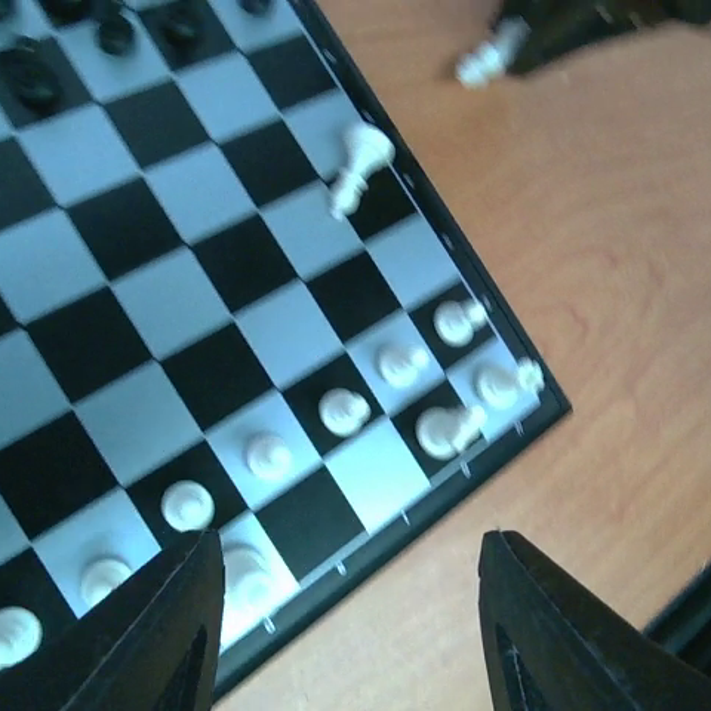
How far to the side of the end effector does the white pawn at (369, 148) lie?

0.6 centimetres right

How far left or right should I steer the arm to line up with the board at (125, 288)?

8.1 centimetres left

How far does the hand have to reach forward to get level with the board?

12.5 centimetres

Distance the end effector must still advance to draw level with the white pawn at (369, 148)?

17.4 centimetres

